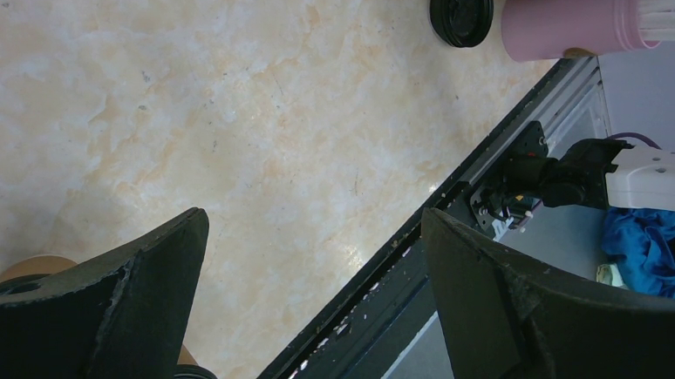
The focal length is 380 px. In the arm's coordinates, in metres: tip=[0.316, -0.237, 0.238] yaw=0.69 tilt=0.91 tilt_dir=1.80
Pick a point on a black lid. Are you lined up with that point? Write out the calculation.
Black lid: at (462, 4)
Spot straight below the gripper: (191, 172)
Gap right in the picture ≈ 0.323 m
Gap up in the picture ≈ 0.198 m
Picture right, in the arm's axes = (cos(yaw), sin(yaw)) = (cos(0.69), sin(0.69)) = (0.771, 0.637)
Picture up, in the arm's axes = (-sin(yaw), cos(yaw)) = (-0.637, 0.771)
Move = gap right * picture right + gap up * picture up = 0.323 * (0.771, 0.637) + 0.198 * (-0.637, 0.771) = (0.123, 0.358) m
Target = tip + move = (0.316, -0.237) + (0.123, 0.358) = (0.439, 0.121) m
Length of the move = sqrt(0.123^2 + 0.358^2) = 0.379 m
Lined up (within 0.02 m)? 0.379 >= 0.02, so no
